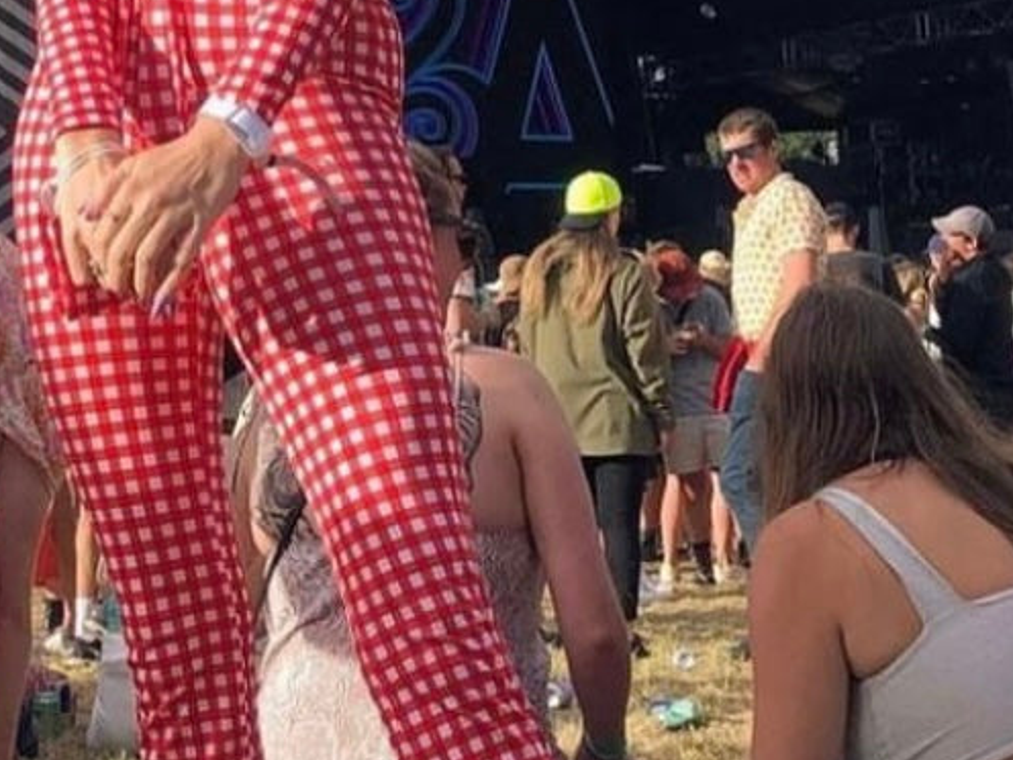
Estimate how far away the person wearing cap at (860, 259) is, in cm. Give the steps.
Opposite edges: (832, 204), (902, 308)
Physical span ~ 36.1 cm
Span in the image = sqrt((902 - 832)**2 + (308 - 204)**2) = 125 px
Focal length ~ 2360 px
Distance from the camera = focal length * physical span / span in the image = 2360 * 36.1 / 125 = 681.6 cm
